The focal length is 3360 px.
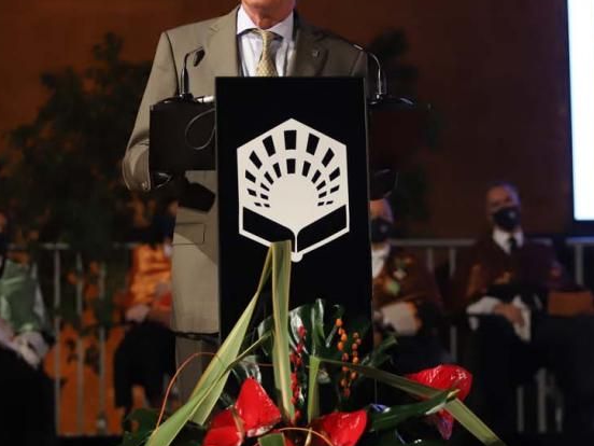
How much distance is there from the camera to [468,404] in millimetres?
12756

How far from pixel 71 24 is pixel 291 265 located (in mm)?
12077

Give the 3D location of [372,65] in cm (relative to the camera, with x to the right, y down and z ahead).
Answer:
(15, -31, 666)

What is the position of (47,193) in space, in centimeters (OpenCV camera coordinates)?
(-112, -13, 1514)

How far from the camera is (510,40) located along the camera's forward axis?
17.8m

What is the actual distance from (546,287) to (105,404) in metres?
2.54

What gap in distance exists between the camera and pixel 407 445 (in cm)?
591

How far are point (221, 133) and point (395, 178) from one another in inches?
21.0

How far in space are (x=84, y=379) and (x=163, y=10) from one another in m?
3.15

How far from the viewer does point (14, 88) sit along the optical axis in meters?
18.0

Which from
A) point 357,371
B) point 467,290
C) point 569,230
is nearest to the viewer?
point 357,371

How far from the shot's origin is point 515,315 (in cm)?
1334

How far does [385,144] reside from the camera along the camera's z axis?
6242mm

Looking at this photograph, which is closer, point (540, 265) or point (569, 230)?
point (540, 265)

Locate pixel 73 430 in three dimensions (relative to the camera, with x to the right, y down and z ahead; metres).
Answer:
(-1.06, 0.99, 15.98)

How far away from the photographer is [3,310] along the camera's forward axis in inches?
512

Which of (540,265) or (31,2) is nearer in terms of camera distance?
(540,265)

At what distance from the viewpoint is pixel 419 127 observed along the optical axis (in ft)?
20.7

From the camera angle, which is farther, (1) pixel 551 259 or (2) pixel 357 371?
(1) pixel 551 259

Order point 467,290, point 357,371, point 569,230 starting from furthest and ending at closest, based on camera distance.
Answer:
point 569,230 > point 467,290 > point 357,371

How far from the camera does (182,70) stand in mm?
6598

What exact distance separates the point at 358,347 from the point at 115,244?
28.4 ft

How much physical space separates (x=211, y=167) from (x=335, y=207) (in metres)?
0.27
